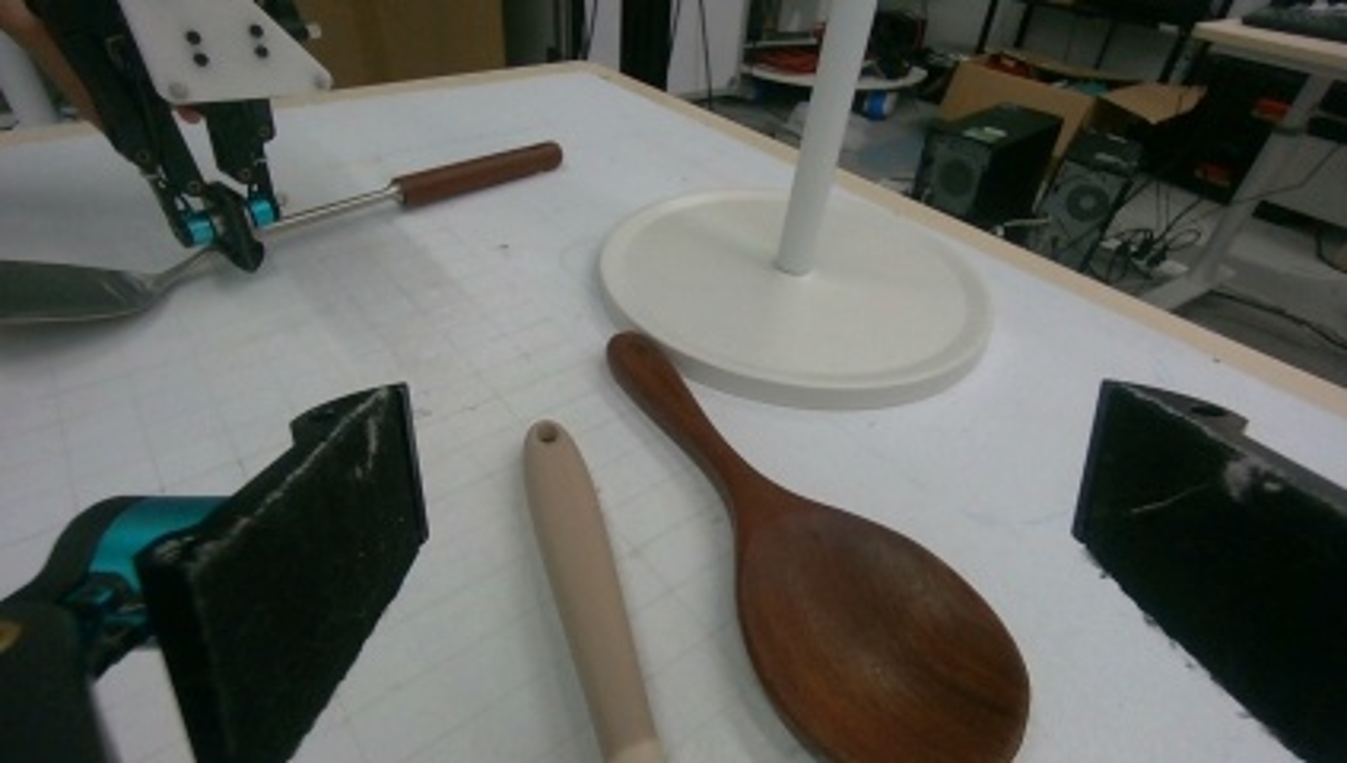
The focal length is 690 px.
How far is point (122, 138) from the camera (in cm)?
28.3
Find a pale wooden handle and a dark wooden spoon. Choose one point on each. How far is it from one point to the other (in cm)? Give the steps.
Pale wooden handle: at (589, 586), depth ≈ 20.2 cm
Dark wooden spoon: at (859, 621), depth ≈ 19.9 cm
Gap across the image ≈ 7.9 cm
Depth gap = 20.2 - 19.9 = 0.3 cm
Total distance = √(gap across the image² + depth gap²) = √(7.9² + 0.3²) = 7.9 cm
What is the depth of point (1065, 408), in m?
0.309
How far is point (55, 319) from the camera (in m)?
0.296
